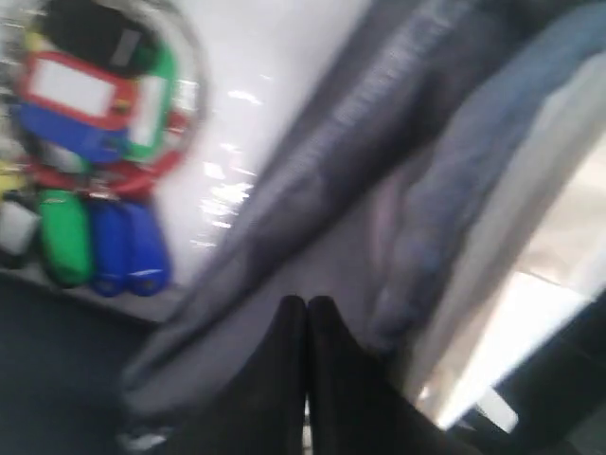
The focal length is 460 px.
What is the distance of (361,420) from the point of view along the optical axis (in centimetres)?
6.7

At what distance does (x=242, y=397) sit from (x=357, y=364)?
22 mm

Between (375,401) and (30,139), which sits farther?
(30,139)

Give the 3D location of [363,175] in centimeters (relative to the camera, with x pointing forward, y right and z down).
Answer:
(19.1, 2.5, -1.3)

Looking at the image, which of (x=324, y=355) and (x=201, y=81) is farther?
(x=201, y=81)

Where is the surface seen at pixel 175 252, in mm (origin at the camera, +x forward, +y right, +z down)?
(218, -59, 21)

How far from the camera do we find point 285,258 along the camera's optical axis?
203 mm

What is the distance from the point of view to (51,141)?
19.9 centimetres

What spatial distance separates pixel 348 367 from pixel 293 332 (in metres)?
0.016

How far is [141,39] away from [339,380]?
164 millimetres

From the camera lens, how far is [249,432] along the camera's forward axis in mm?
63

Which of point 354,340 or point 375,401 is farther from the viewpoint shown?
point 354,340

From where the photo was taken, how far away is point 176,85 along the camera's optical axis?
19.7 centimetres

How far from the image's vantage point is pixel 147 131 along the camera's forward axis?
0.199 m

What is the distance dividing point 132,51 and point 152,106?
0.074ft

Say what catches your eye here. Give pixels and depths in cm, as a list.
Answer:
- key tags [85, 160]: 20.1 cm

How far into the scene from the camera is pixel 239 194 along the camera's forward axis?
21.1 cm

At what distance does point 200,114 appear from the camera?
20.2 centimetres
